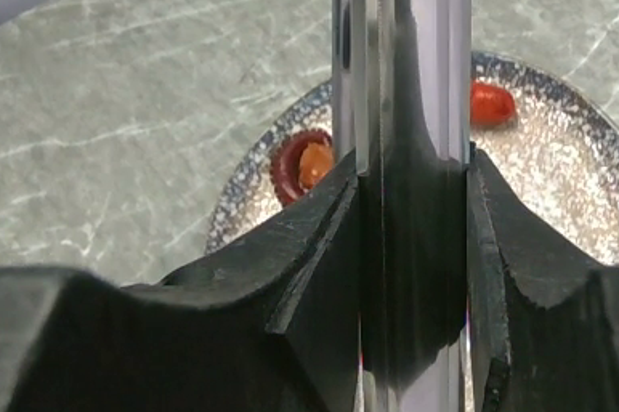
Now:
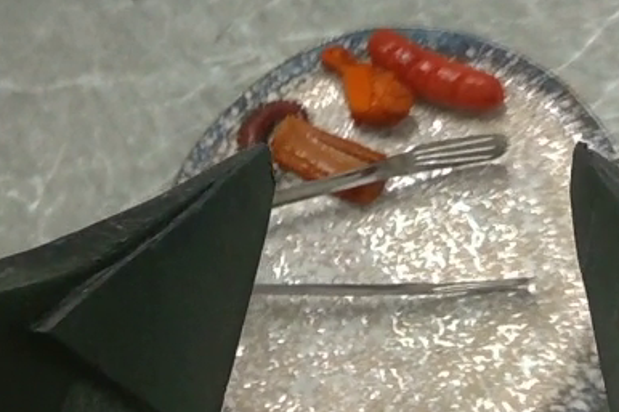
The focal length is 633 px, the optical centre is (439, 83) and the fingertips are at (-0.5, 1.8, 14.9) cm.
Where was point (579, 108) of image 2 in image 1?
[589, 110]
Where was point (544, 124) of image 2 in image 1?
[556, 129]
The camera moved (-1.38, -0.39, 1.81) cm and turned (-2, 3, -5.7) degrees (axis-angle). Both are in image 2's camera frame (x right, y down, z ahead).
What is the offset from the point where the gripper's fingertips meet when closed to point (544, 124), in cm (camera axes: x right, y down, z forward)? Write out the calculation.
Match in image 1: (556, 129)
Lens distortion: small
Without the rotation = (556, 129) rotated by (2, -3, 5.7) degrees = (518, 116)
Disparity in x = 518 − 544 = -26 px
Pixels from centre = 518 − 439 = 79 px
Depth = (focal length × move right − pixels from centre × move ahead) / disparity = (633 × (-1.38) − 79 × 1.81) / (-26) = (-873.54 − 142.99) / (-26) = -1016.53 / (-26) = 39.1 cm
Right of the camera = (x − centre x) × depth / focal length = (544 − 439) × 39.1 / 633 = 6.5 cm
Down from the camera = (y − centre y) × depth / focal length = (124 − 83) × 39.1 / 633 = 2.5 cm
Offset = (right, down, depth) − fingertips = (6.5, 2.5, 39.1) − (-0.5, 1.8, 14.9) = (7.0, 0.7, 24.2) cm
Between the fingers? no
